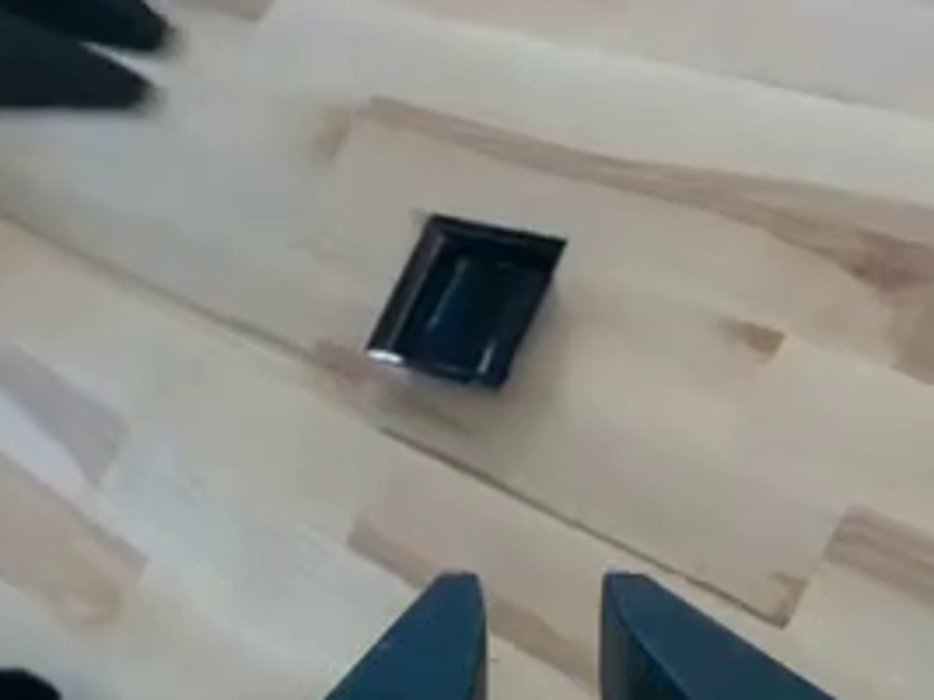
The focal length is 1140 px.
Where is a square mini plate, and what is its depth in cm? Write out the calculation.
Pixel: (480, 267)
Opposite edges: (431, 372), (497, 229)
Size in pixels = √((497 - 431)² + (372 - 229)²) = 157 px
True size ≈ 5.8 cm
Distance = focal length × true size / size in pixels = 1140 × 5.8 / 157 = 42.1 cm
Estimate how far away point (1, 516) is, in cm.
50.7
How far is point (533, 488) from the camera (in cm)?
39.3
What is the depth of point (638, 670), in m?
0.092
